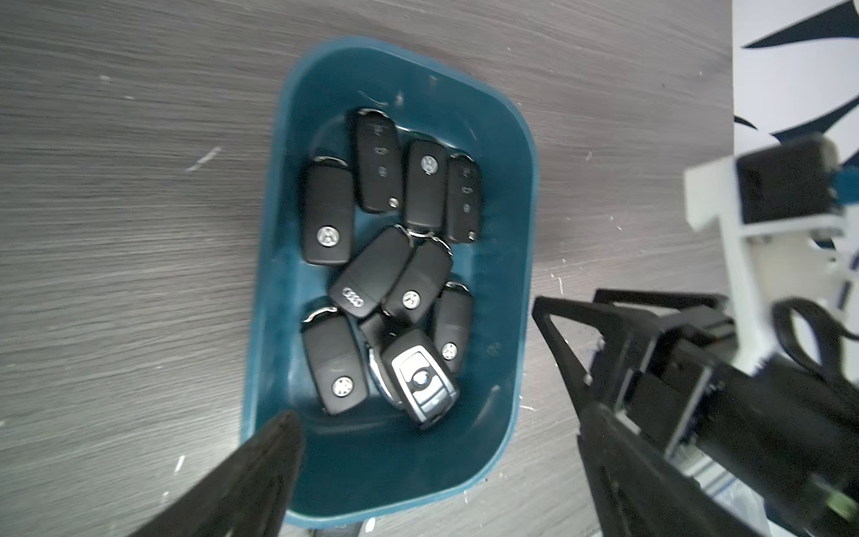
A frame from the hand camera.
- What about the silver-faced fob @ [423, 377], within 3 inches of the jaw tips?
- no
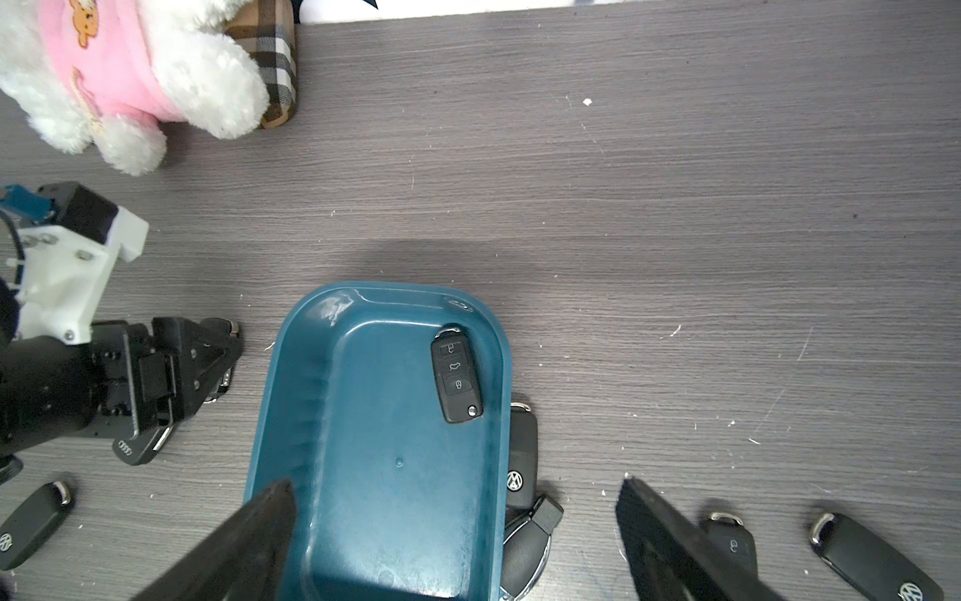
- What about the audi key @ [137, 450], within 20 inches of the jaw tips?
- yes
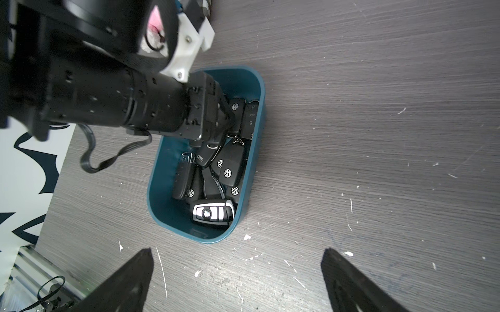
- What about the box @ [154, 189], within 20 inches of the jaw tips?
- yes
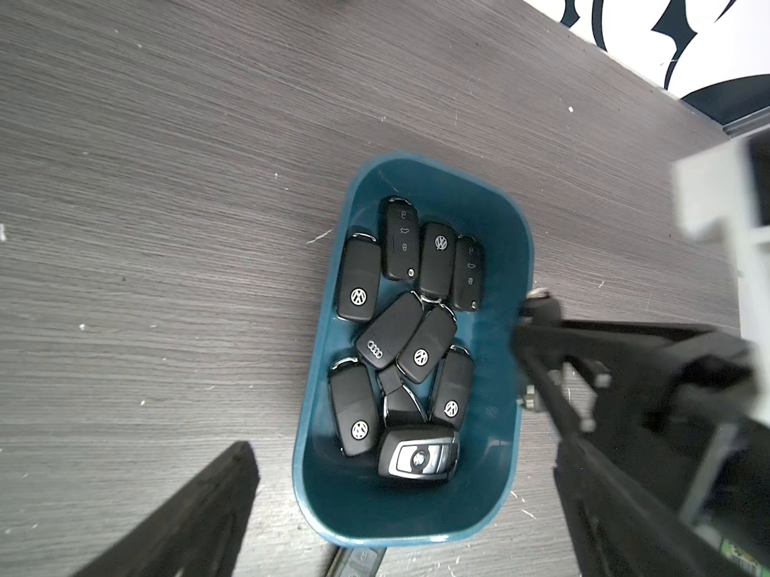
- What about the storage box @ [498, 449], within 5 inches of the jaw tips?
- no
